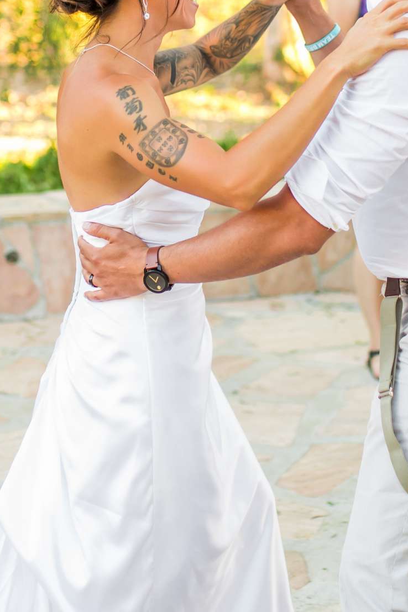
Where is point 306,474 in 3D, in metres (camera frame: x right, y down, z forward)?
(0.39, 0.64, 4.74)

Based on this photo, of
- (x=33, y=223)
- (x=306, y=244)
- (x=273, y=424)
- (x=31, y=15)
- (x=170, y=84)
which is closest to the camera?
(x=306, y=244)

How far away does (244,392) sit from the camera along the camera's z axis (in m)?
5.63

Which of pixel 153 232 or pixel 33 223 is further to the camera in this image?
pixel 33 223

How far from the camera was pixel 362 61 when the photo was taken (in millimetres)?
2215

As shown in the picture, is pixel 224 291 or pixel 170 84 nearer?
pixel 170 84

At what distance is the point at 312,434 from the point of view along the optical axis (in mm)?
5144

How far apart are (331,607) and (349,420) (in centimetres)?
163

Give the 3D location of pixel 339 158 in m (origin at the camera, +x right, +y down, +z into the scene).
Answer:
(0.25, -0.27, 2.25)

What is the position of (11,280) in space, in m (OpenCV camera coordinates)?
(-1.03, -0.14, 6.65)

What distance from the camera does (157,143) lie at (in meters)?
2.50

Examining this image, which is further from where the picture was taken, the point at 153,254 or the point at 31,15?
the point at 31,15

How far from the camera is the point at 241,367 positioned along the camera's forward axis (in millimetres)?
5969

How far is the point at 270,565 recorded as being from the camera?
283 centimetres

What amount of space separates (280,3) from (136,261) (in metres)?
0.83

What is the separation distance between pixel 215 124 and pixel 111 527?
10.7 m

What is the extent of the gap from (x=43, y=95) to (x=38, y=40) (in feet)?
17.1

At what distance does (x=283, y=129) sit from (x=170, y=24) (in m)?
0.59

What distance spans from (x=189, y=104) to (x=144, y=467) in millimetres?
11627

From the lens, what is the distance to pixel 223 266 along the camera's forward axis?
96.1 inches

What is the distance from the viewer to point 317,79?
2.26 m

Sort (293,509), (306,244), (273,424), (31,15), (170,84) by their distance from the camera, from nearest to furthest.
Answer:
(306,244)
(170,84)
(293,509)
(273,424)
(31,15)

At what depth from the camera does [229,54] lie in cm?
332
